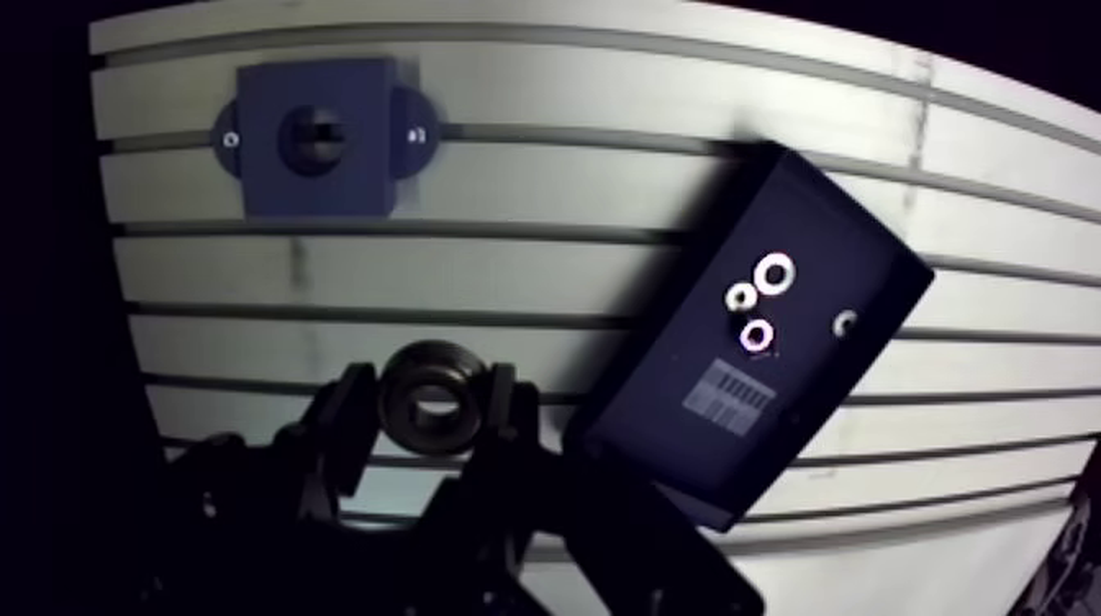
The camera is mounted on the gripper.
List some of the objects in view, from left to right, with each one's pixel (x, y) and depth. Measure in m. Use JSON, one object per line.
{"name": "blue block with hole", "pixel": [312, 138], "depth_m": 0.291}
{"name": "small metal ring", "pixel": [451, 367], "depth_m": 0.170}
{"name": "small metal ring", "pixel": [741, 297], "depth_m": 0.334}
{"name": "small metal ring", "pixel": [751, 344], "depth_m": 0.333}
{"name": "small metal ring", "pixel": [780, 259], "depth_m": 0.320}
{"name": "small metal ring", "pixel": [844, 321], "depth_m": 0.344}

